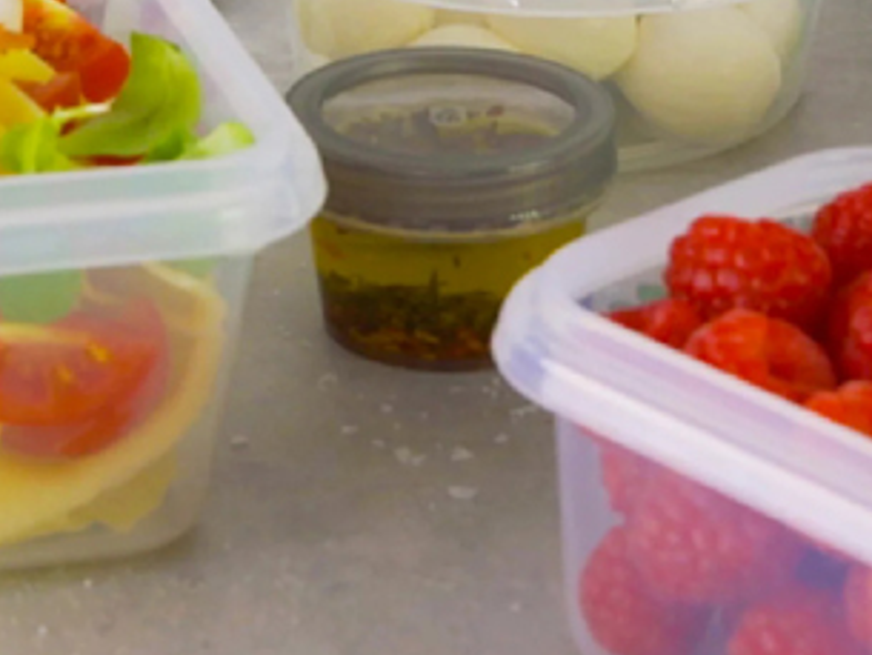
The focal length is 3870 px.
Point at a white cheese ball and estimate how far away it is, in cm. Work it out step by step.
Pixel: (701, 75)
Opposite edges: (621, 70), (779, 78)
Apparent size = sqrt((779 - 621)^2 + (78 - 70)^2) = 158 px
Real size: about 3.0 cm
Distance = focal length * real size / apparent size = 3870 * 3.0 / 158 = 73.5 cm
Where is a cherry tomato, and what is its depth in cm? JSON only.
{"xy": [55, 364], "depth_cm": 59.1}
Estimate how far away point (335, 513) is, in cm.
63.1
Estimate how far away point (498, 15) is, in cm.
72.5
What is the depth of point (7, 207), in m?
0.582
